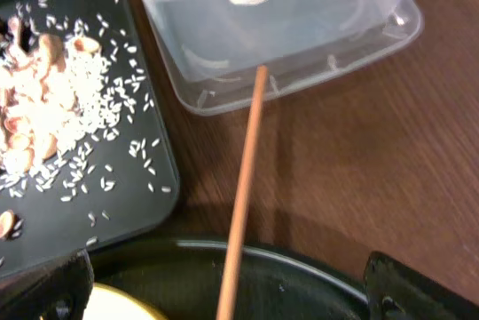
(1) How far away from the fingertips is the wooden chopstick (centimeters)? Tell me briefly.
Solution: 6.7 cm from the fingertips.
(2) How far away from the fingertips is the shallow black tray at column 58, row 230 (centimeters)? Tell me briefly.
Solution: 15.0 cm from the fingertips.
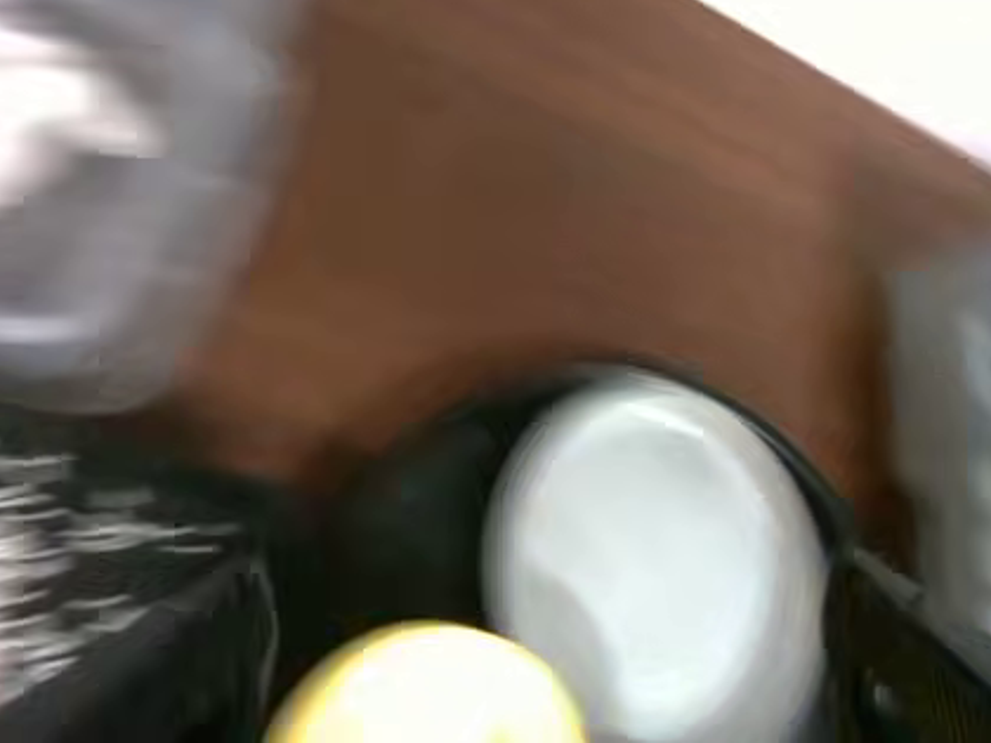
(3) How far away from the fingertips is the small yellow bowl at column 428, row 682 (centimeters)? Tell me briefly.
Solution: 21.7 cm from the fingertips.
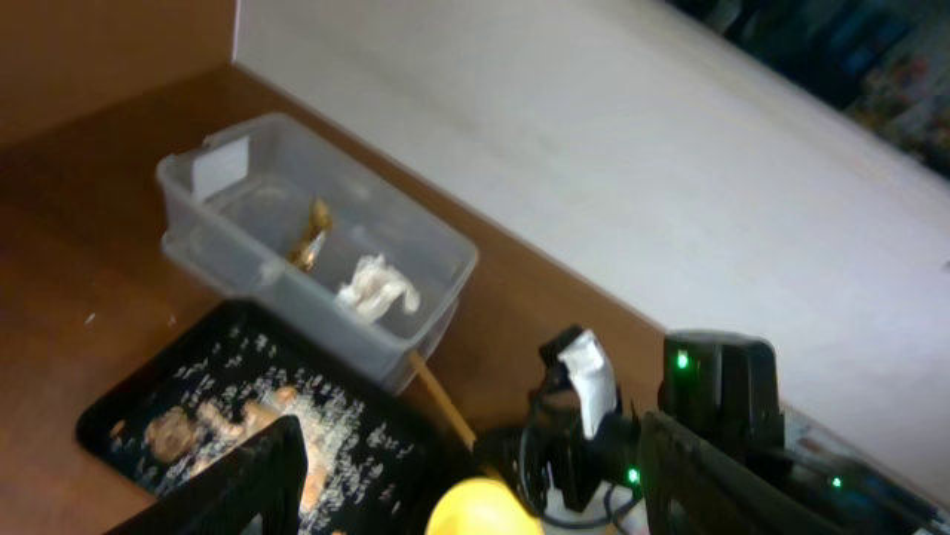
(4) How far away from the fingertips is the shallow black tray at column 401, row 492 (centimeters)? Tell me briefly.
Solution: 42.6 cm from the fingertips.
